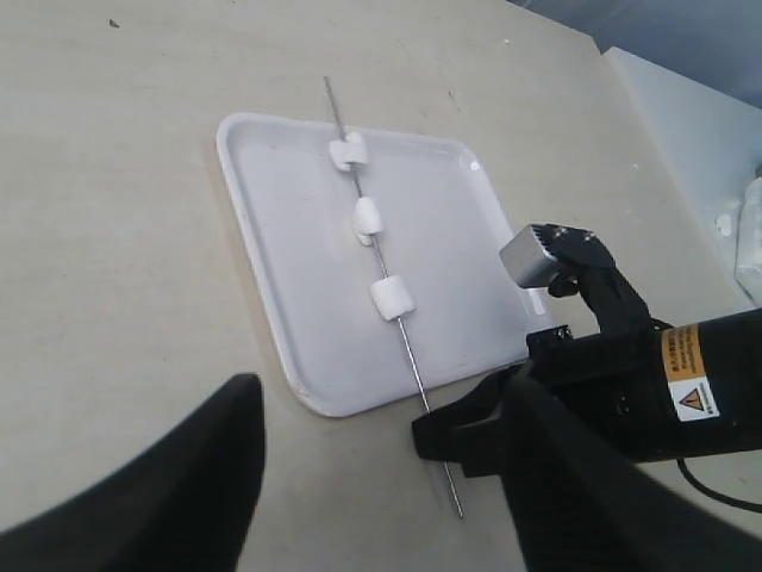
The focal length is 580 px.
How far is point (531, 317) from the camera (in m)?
0.473
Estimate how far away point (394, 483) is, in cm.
32.4
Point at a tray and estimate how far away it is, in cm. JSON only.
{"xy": [297, 240], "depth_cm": 35.5}
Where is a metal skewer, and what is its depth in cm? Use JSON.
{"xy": [410, 352], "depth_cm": 37.1}
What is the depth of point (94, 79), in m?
0.318
